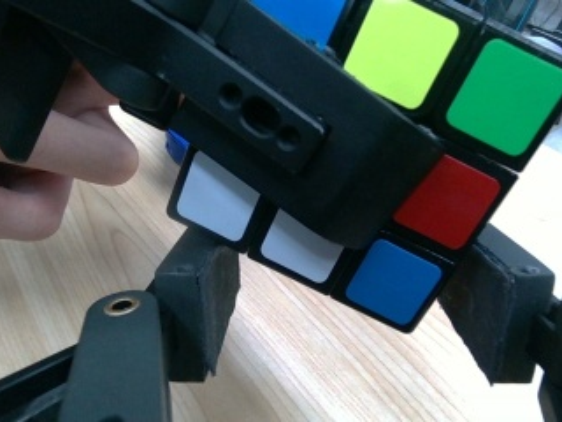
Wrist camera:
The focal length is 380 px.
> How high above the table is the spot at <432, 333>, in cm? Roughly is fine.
0 cm.
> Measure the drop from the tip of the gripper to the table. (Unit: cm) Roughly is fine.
8 cm.
